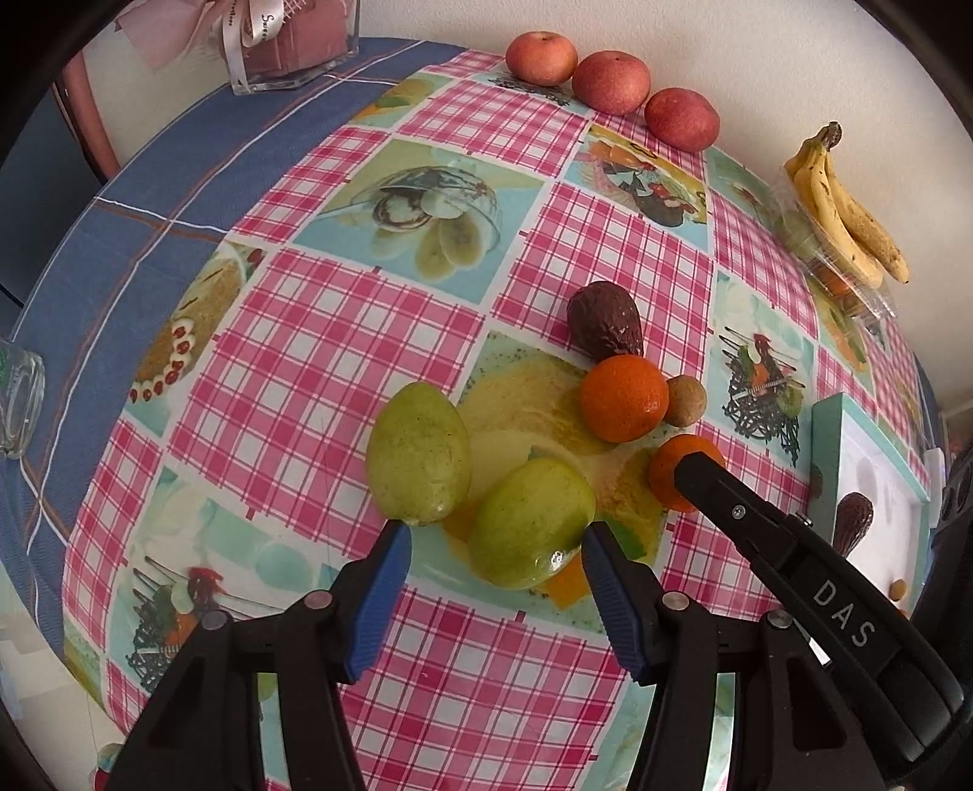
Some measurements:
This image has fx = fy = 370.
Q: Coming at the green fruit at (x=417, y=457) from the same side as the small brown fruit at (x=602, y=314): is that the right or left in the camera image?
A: right
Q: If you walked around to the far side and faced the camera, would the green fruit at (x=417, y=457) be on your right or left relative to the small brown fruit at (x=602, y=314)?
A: right
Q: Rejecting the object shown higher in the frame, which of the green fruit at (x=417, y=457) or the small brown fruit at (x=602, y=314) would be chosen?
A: the green fruit
